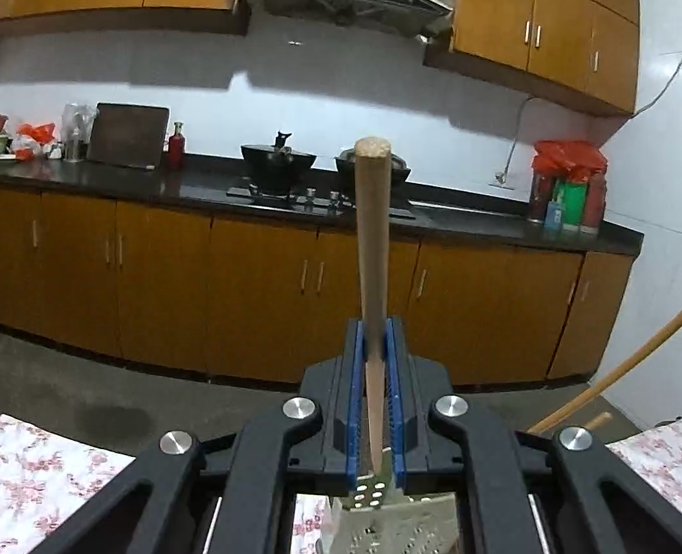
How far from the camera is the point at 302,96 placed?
178.3 cm

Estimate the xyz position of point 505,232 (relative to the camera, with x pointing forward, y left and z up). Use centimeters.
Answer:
(159.7, -70.1, 18.2)

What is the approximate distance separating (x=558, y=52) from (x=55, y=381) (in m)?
2.677

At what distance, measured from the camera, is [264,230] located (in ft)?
4.576

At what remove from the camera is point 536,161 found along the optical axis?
6.249ft

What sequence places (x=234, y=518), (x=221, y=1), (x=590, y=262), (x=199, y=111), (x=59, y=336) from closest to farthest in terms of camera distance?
(x=234, y=518) → (x=221, y=1) → (x=59, y=336) → (x=590, y=262) → (x=199, y=111)

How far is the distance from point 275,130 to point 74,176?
97.6 cm

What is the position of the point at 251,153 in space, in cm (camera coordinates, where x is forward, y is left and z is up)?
(150.9, 36.3, 48.1)

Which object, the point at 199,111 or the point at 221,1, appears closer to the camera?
the point at 221,1

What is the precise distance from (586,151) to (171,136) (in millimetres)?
2226

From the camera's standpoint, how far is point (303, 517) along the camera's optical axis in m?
0.398

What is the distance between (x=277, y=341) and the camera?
5.080ft

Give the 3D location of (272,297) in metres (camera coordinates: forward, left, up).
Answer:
(1.481, 0.257, -0.078)

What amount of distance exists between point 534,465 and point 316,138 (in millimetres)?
1931

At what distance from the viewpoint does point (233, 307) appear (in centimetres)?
148.0

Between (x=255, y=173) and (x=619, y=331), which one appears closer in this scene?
(x=255, y=173)

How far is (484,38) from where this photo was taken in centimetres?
142.2

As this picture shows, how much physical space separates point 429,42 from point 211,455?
2060mm

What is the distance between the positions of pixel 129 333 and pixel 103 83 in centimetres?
127.6

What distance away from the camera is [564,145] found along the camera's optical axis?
6.176 feet

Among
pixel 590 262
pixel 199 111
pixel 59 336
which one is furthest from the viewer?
pixel 199 111

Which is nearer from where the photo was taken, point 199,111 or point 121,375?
point 121,375

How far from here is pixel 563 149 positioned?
1858mm
